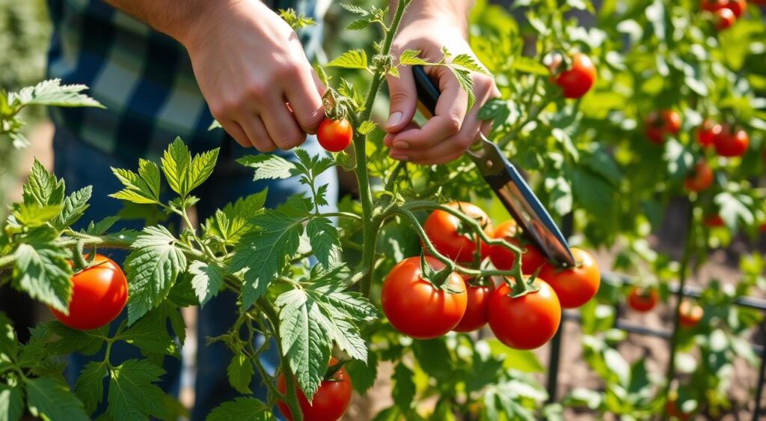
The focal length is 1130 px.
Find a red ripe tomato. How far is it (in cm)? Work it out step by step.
Location: (422, 300)
Edge pixels: (383, 282), (460, 318)
Size in the image = sqrt((460 - 383)**2 + (318 - 282)**2) = 85 px
Actual size ~ 7.0 cm
Depth = focal length * actual size / size in the image = 1130 * 7.0 / 85 = 93.1 cm
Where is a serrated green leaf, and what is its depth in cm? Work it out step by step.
Location: (304, 338)
Edge pixels: (293, 289), (313, 396)
Size in the image = sqrt((313 - 293)**2 + (396 - 289)**2) = 109 px
Actual size ~ 8.2 cm
Depth = focal length * actual size / size in the image = 1130 * 8.2 / 109 = 85.0 cm
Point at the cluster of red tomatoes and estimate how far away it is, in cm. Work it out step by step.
Location: (483, 294)
Edge pixels: (384, 282), (597, 289)
Size in the image = sqrt((597 - 384)**2 + (289 - 282)**2) = 213 px
Actual size ~ 18.2 cm
Depth = focal length * actual size / size in the image = 1130 * 18.2 / 213 = 96.6 cm
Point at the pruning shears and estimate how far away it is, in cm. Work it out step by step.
Location: (504, 184)
Edge pixels: (412, 67), (573, 266)
Size in the image = sqrt((573 - 412)**2 + (266 - 67)**2) = 256 px
Actual size ~ 23.4 cm
Depth = focal length * actual size / size in the image = 1130 * 23.4 / 256 = 103.3 cm
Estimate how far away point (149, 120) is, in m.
1.356
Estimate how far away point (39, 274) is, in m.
0.778
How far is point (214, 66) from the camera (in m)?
0.993
